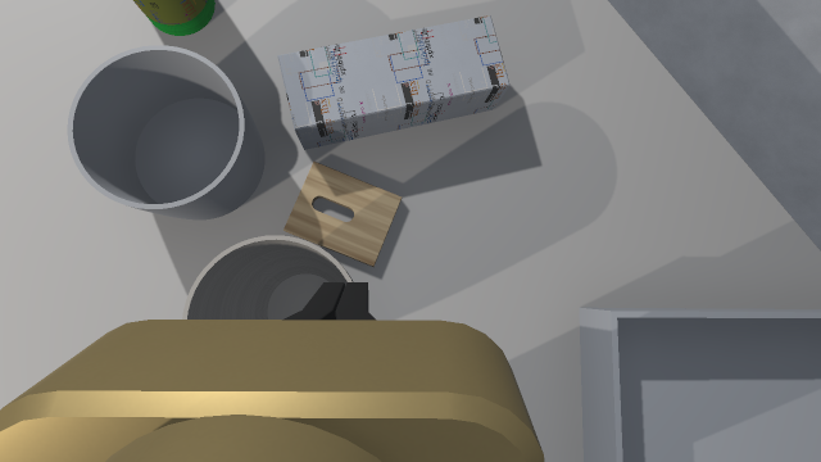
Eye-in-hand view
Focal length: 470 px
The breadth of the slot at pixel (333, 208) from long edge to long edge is 11 millimeters.
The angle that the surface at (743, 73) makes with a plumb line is 0°.
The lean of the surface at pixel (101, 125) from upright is 2°.
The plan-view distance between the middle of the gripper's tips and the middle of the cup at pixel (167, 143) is 151 millimeters.
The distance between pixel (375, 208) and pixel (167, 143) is 152 millimeters.
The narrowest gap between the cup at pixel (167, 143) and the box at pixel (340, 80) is 24 millimeters.
